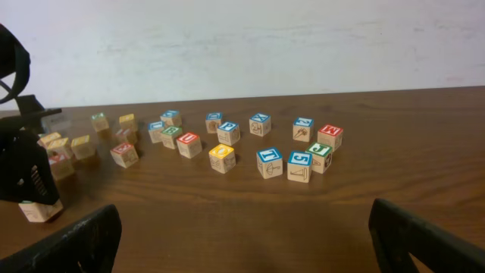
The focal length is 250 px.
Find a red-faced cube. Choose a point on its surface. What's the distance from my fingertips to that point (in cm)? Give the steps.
Where the fingertips would meet: pixel (239, 225), depth ~ 9.5 cm
Red-faced cube: pixel (189, 144), depth ~ 41.1 cm
Ahead = object depth - fingertip depth = 41.1 - 9.5 = 31.6 cm
Right of the fingertips ~ -8.4 cm
Down from the fingertips ~ -2.0 cm
Straight-line distance = sqrt(ahead**2 + right**2 + down**2) = sqrt(31.6**2 + (-8.4)**2 + (-2.0)**2) = 32.8 cm
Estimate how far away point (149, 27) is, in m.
0.567
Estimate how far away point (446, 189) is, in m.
0.302
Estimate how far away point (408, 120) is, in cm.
44.9
